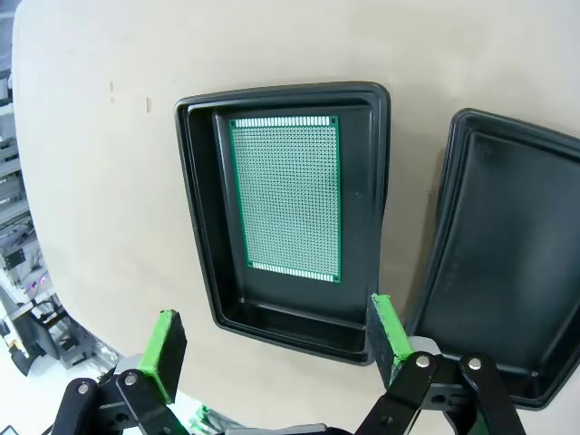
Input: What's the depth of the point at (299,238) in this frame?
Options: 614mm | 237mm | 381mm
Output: 237mm
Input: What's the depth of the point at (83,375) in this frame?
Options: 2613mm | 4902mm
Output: 2613mm
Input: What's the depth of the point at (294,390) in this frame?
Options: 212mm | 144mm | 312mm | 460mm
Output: 312mm
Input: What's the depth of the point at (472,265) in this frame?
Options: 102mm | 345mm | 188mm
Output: 188mm
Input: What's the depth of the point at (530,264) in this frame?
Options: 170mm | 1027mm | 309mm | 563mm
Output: 170mm
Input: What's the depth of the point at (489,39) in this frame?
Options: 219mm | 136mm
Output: 136mm
